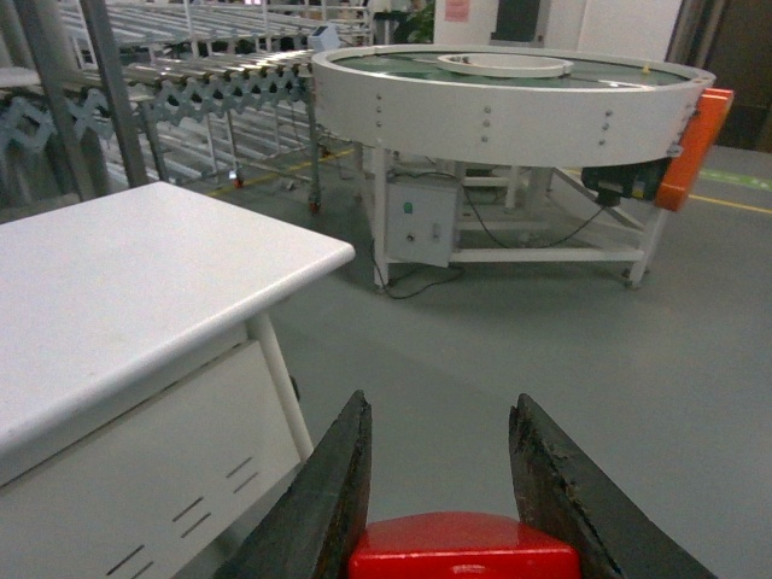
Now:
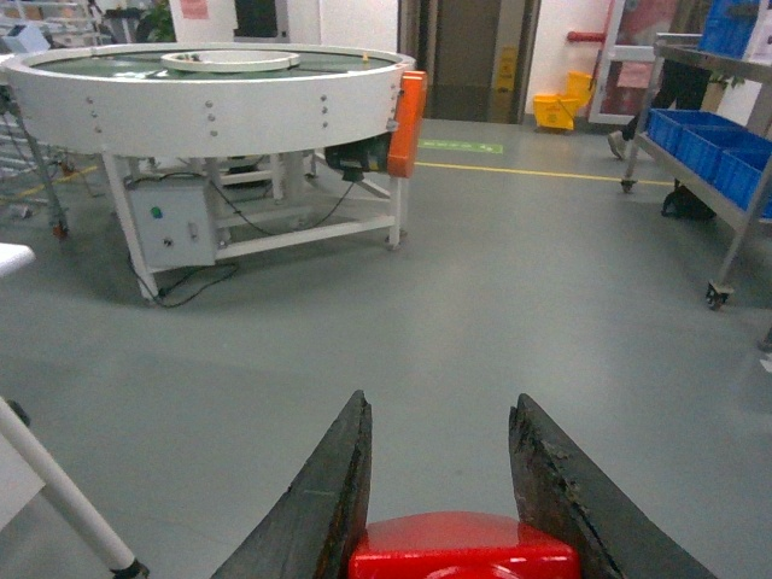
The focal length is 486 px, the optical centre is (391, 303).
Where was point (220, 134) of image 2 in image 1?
[490, 141]
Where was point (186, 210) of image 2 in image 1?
[434, 210]
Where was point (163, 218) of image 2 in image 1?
[412, 214]
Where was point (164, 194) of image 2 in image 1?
[418, 192]
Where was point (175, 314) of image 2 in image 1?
[398, 305]
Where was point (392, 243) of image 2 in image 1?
[632, 279]
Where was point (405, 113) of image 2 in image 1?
[695, 138]
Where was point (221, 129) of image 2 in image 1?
[493, 136]
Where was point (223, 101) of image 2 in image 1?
[502, 108]
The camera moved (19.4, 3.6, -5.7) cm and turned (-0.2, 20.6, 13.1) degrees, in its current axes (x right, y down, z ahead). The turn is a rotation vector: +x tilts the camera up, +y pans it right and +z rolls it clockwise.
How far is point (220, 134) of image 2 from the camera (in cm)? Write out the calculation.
Same point in image 1: (490, 141)
Lens distortion: small
Corrected for the turn = (490, 141) rotated by (0.2, -20.6, -13.1) degrees = (275, 140)
Disparity in x = 275 − 220 = 55 px
Pixels from centre = 275 − 391 = -116 px
Depth = (focal length × move right − pixels from centre × move ahead) ÷ disparity = (486 × 19.4 − (-116) × (-5.7)) ÷ 55 = (9428.4 − 661.2) ÷ 55 = 8767.2 ÷ 55 = 159.4 cm
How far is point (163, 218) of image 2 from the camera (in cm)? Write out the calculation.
Same point in image 1: (412, 214)
Lens distortion: small
Corrected for the turn = (412, 214) rotated by (0.2, -20.6, -13.1) degrees = (211, 225)
Disparity in x = 211 − 163 = 48 px
Pixels from centre = 211 − 391 = -180 px
Depth = (focal length × move right − pixels from centre × move ahead) ÷ disparity = (486 × 19.4 − (-180) × (-5.7)) ÷ 48 = (9428.4 − 1026) ÷ 48 = 8402.4 ÷ 48 = 175.0 cm
